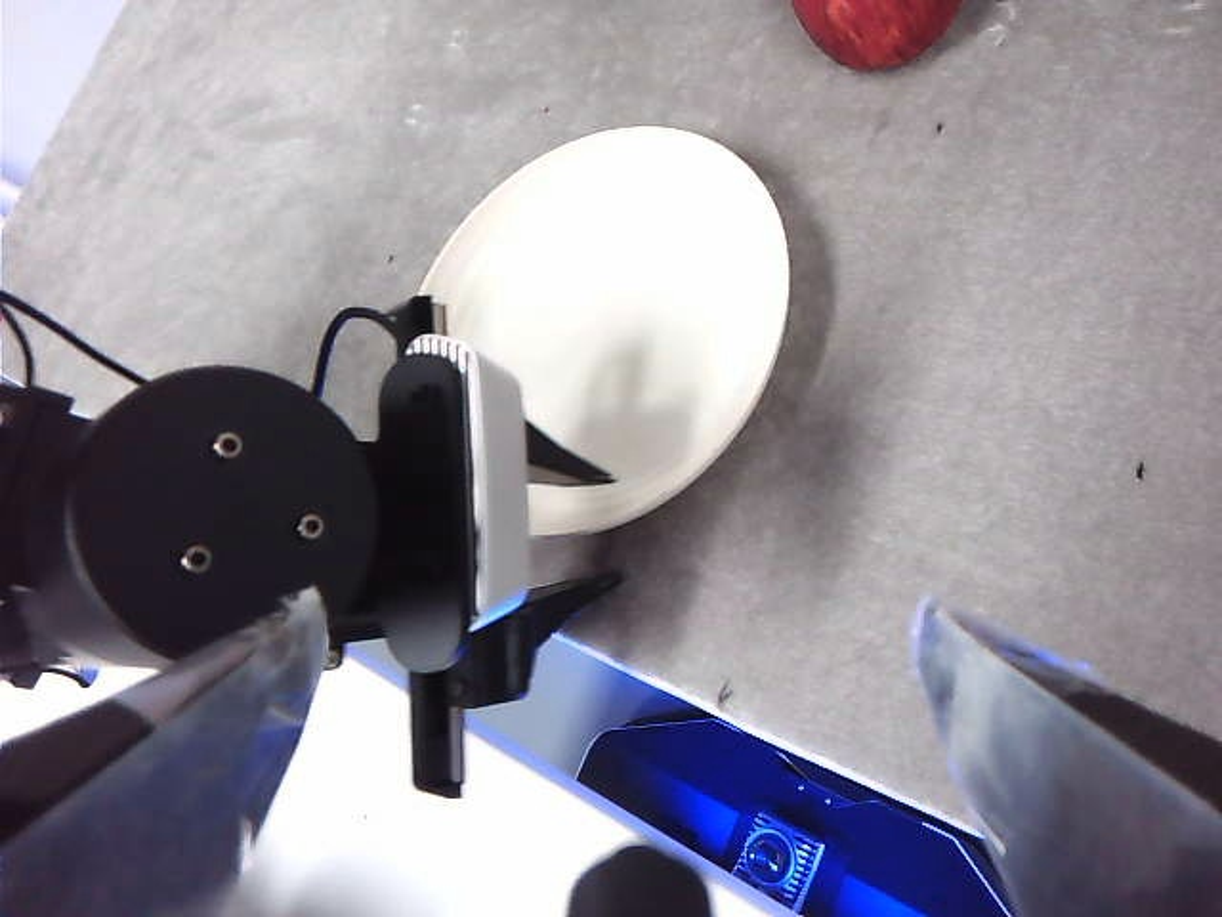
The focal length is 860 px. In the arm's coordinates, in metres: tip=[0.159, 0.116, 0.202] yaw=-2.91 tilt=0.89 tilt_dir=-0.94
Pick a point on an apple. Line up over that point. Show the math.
Apple: pixel (873, 29)
Going straight down, the gripper lands at: (870, 749)
Offset right in the image ~ 0.040 m
Offset up in the image ~ 0.263 m
Image right, in the arm's axes = (cos(yaw), sin(yaw)) = (cos(-2.91), sin(-2.91)) = (-0.973, -0.230)
Image up, in the arm's axes = (-sin(yaw), cos(yaw)) = (0.230, -0.973)
Move = offset right * image right + offset up * image up = 0.040 * (-0.973, -0.230) + 0.263 * (0.230, -0.973) = (0.022, -0.265) m
Goal = tip + move = (0.159, 0.116) + (0.022, -0.265) = (0.181, -0.149) m
Distance to move = sqrt(0.022**2 + (-0.265)**2) = 0.266 m
Lined up to begin with (within 0.02 m)? 0.266 >= 0.02, so no
